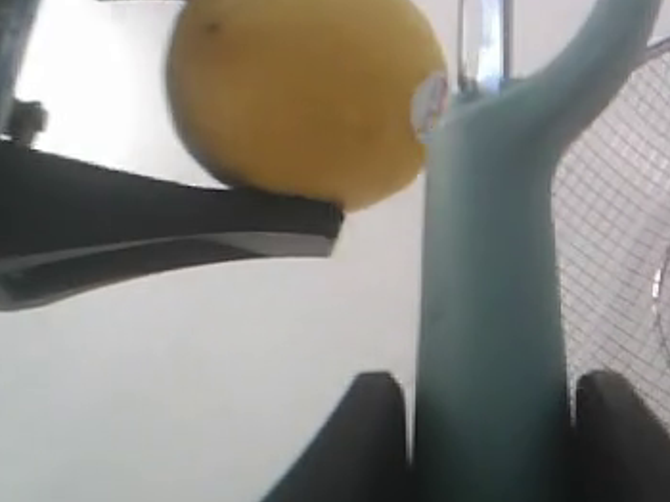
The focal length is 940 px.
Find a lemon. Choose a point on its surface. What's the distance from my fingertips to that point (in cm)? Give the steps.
Where the fingertips would meet: at (489, 460), depth ≈ 12.0 cm
Lemon: at (301, 54), depth ≈ 18.2 cm
Ahead = object depth − fingertip depth = 18.2 − 12.0 = 6.2 cm
Right of the fingertips ≈ -3.5 cm
Down from the fingertips ≈ -6.1 cm
Straight-line distance = √(ahead² + right² + down²) = √(6.2² + (-3.5)² + (-6.1)²) = 9.4 cm
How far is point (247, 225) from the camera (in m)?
0.19
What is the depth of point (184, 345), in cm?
48.9
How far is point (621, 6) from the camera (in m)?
0.14
